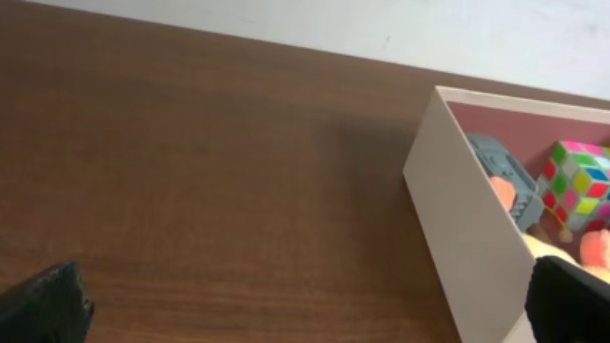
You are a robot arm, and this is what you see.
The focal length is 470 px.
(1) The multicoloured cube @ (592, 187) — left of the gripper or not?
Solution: No
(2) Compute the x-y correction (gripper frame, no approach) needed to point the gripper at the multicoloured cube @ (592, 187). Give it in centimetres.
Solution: It's 22.6 centimetres right and 14.1 centimetres down in the gripper's frame.
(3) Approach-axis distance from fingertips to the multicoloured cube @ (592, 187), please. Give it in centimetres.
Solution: That'd be 24.0 centimetres.
